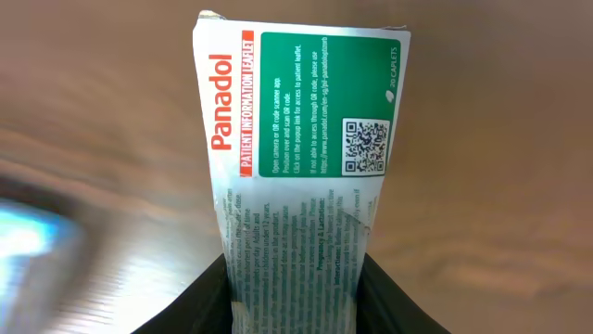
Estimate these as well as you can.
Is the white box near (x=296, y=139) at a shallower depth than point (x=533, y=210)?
yes
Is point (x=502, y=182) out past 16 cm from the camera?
yes
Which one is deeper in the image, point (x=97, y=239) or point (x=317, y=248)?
point (x=97, y=239)
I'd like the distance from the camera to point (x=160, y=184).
approx. 26.2 cm
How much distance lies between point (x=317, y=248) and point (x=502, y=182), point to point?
approx. 28.2 cm
